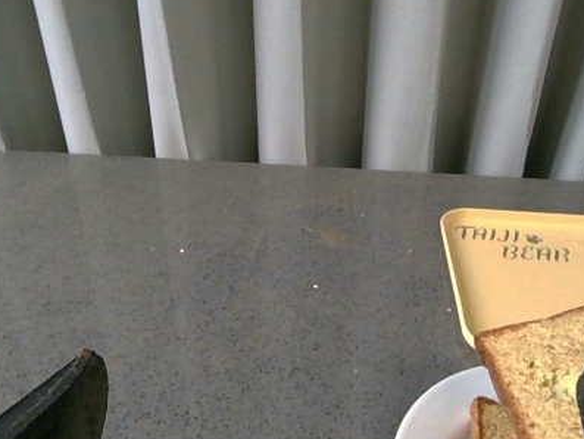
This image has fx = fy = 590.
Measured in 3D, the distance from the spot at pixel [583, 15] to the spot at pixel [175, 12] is 42.6 cm.
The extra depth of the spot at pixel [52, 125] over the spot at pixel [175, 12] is 14.7 cm.
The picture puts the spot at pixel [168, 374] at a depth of 42.2 cm.
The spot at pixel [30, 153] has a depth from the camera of 76.7 cm.
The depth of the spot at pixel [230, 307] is 49.1 cm.
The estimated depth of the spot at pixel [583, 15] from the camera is 62.0 cm.
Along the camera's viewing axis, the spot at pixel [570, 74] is 65.5 cm out.
